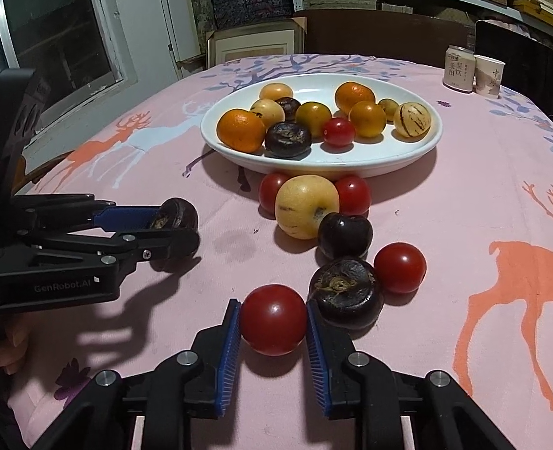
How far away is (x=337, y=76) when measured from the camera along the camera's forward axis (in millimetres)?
348

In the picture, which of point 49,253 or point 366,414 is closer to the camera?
point 366,414

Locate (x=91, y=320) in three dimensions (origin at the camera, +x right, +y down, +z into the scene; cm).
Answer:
(-12.8, 6.5, 14.9)

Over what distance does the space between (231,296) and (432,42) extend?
142.4 centimetres

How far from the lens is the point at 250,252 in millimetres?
180

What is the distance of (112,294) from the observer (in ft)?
0.330

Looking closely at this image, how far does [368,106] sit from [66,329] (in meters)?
0.319

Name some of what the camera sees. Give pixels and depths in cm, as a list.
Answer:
- can (459,69): 37.5 cm

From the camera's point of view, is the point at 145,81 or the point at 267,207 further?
the point at 145,81

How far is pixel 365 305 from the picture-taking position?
0.119 m

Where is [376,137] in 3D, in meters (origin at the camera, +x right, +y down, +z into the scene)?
(0.103, -0.091, 0.259)

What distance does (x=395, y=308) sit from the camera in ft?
0.450

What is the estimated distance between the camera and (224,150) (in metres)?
0.213

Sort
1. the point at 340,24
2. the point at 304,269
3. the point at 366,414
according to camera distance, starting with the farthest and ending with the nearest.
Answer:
the point at 340,24 > the point at 304,269 > the point at 366,414

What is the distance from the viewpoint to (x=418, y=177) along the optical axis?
218 millimetres

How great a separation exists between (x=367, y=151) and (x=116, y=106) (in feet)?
4.702

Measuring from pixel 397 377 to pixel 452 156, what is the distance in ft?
0.836

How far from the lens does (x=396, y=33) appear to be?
3.239 ft
